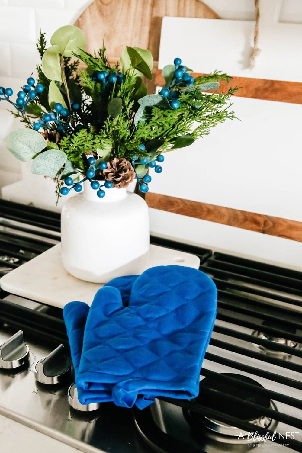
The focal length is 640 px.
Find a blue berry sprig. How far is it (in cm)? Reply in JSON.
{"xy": [89, 177], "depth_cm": 101.9}
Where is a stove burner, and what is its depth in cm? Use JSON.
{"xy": [229, 405], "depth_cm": 93.3}
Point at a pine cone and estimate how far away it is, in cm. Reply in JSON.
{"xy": [119, 172], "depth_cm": 103.7}
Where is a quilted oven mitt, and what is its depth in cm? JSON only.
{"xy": [147, 338], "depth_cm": 93.0}
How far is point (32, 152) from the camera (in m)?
1.01
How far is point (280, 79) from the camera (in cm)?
120.7
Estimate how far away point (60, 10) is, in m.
1.39
